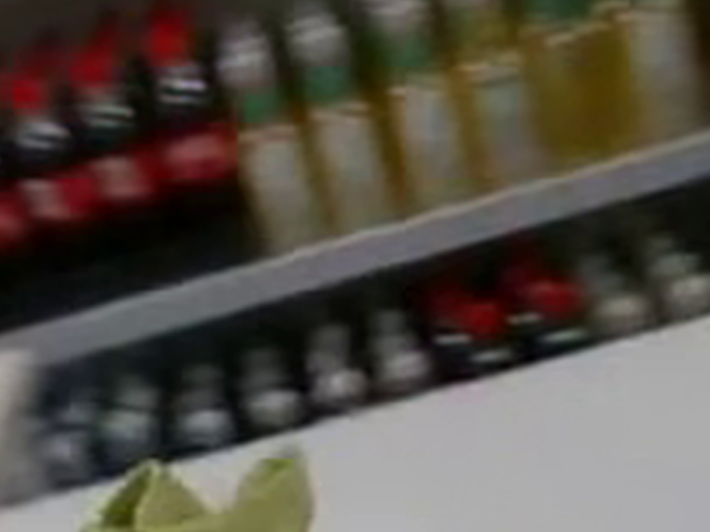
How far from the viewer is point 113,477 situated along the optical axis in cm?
119.5

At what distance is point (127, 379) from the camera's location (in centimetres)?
131.4

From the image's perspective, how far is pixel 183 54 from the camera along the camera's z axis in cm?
109.8

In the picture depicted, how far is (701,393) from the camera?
1.891ft

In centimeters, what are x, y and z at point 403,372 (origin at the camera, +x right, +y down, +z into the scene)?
(4.6, 11.0, 119.8)

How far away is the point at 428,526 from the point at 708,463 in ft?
0.404

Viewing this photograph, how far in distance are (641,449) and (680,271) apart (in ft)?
2.399

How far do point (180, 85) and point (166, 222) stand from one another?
0.438 ft

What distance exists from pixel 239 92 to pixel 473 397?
56.1 centimetres

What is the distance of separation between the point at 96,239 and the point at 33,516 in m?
0.540

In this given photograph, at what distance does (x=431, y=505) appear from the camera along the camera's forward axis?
544 millimetres

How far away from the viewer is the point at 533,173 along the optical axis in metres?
1.152

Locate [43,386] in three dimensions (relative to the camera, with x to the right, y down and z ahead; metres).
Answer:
(-0.380, 0.145, 1.364)

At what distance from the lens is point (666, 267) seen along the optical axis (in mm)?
1250

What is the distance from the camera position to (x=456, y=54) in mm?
1135

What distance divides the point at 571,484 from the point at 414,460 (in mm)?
85

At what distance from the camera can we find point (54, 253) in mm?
1135

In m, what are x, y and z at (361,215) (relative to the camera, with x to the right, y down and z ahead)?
(0.002, -0.047, 1.148)
